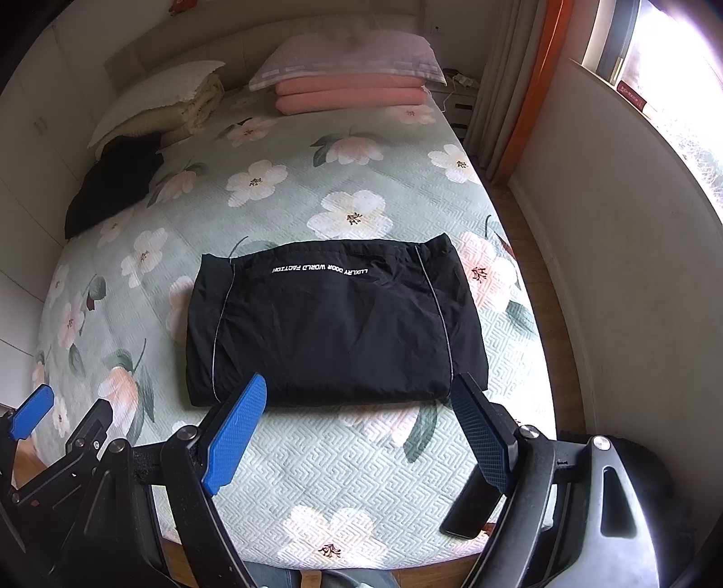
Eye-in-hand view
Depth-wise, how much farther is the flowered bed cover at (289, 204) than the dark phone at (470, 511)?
30.1 cm
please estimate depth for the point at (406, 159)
75.5 cm
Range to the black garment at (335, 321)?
44.8 cm
